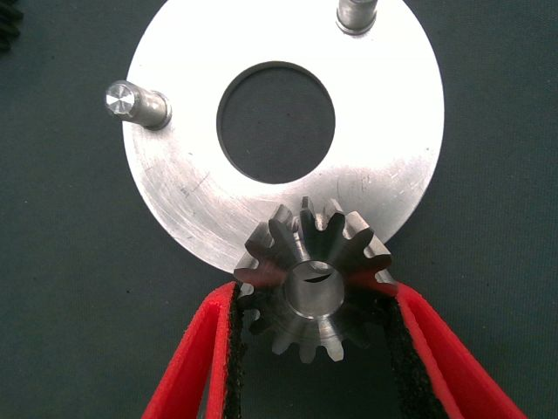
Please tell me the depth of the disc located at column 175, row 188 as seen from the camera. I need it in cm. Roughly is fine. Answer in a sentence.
It's 15 cm away.

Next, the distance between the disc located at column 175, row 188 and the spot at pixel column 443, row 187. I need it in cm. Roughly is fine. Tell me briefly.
Looks like 12 cm.

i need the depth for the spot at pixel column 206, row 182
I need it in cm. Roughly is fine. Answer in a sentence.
The spot at pixel column 206, row 182 sits about 15 cm away.

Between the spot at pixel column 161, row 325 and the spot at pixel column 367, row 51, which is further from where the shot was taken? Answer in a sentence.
My answer is the spot at pixel column 161, row 325.

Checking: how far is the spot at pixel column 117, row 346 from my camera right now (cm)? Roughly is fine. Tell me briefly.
About 17 cm from the camera.

